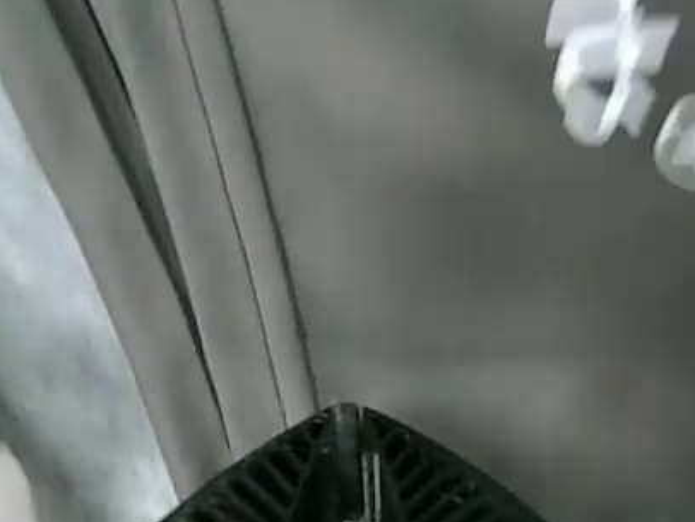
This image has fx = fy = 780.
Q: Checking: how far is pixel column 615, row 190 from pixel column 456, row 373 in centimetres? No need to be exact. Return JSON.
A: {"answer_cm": 4}
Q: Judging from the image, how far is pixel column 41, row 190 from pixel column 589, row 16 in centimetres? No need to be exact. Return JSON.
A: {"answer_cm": 10}
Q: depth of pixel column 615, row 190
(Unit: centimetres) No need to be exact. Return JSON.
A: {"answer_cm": 13}
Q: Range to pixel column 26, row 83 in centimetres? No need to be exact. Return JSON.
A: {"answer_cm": 13}
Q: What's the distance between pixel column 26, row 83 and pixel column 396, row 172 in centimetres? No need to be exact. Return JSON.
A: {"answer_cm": 6}
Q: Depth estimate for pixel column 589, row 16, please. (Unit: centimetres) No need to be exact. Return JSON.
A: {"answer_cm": 13}
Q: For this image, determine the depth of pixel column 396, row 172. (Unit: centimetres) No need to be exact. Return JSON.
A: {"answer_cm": 14}
